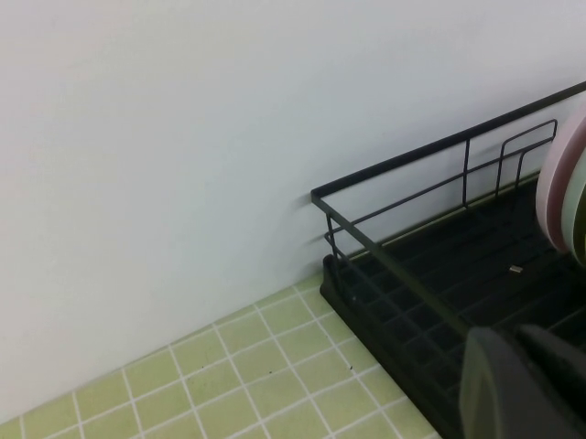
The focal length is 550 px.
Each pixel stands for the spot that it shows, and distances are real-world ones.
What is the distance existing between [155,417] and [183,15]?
0.349 m

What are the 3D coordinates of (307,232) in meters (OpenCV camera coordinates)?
(0.019, 0.006, 0.588)

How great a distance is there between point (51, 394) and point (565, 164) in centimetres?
52.2

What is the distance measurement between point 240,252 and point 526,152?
39.3cm

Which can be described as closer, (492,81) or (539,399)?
(539,399)

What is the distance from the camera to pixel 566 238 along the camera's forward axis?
0.521m

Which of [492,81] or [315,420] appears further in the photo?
[492,81]

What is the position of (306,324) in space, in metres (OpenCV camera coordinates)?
(0.018, 0.103, 0.583)

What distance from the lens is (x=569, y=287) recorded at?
572 mm

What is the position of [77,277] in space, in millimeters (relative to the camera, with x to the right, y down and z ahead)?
(-180, 43, 472)

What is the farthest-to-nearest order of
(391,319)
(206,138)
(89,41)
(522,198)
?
(522,198) > (391,319) > (206,138) > (89,41)

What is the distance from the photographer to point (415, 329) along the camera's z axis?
551 mm

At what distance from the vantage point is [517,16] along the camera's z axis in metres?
0.568

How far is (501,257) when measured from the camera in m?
0.619

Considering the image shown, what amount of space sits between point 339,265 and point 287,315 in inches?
3.08

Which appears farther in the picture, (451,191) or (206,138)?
(451,191)

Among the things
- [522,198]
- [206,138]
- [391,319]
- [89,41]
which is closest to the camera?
[89,41]

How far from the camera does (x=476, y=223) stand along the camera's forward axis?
671 mm

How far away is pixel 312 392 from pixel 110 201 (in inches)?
9.86

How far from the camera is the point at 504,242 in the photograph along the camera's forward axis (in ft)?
2.092

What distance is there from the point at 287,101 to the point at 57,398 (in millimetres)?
359

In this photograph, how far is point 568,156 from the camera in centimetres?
49.4

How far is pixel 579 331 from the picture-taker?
0.530 m
